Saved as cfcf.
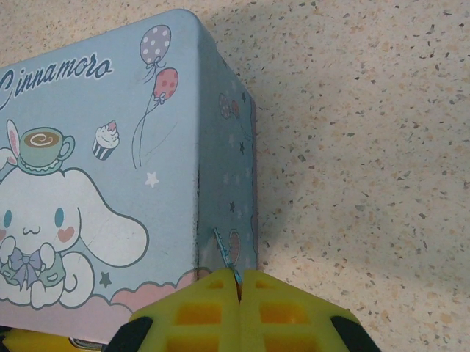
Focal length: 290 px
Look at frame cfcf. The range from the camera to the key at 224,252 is 11 cm.
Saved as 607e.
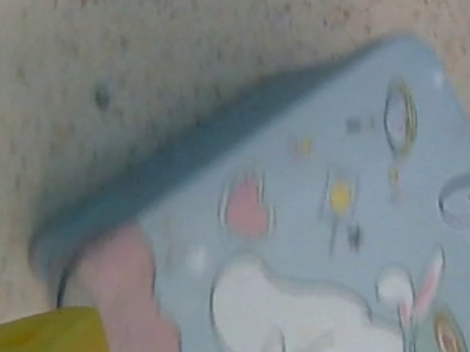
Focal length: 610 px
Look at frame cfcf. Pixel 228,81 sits 14 cm from the camera.
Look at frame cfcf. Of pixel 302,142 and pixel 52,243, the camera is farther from pixel 302,142.
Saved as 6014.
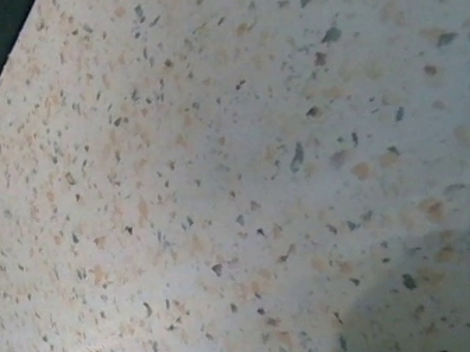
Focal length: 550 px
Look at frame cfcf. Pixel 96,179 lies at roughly 12 cm from the camera.
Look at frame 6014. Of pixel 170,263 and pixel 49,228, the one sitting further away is pixel 49,228.
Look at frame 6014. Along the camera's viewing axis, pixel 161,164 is 12 cm out.
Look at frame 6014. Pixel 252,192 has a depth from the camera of 11 cm.
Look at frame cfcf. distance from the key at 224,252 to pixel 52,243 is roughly 7 cm
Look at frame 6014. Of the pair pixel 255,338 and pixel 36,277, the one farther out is pixel 36,277.
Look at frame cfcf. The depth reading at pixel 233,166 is 13 cm.
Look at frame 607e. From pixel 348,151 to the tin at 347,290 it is 4 cm.
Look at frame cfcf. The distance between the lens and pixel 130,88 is 12 cm.
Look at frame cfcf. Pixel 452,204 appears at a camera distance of 13 cm.
